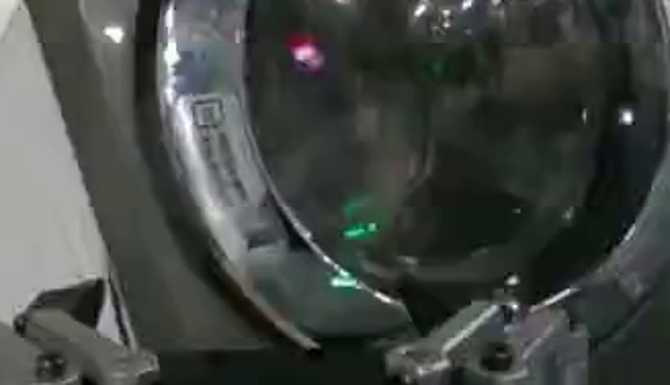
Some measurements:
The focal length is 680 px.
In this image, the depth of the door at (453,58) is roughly 67.7cm.
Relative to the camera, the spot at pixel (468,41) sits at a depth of 68.0cm.
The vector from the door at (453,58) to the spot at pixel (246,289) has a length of 30.7cm.
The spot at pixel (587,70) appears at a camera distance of 71.0cm.
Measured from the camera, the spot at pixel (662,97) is 68.4cm away.
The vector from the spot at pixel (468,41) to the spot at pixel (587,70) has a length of 12.5cm.
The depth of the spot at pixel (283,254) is 56.3cm.
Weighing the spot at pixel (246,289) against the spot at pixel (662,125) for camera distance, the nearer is the spot at pixel (246,289).
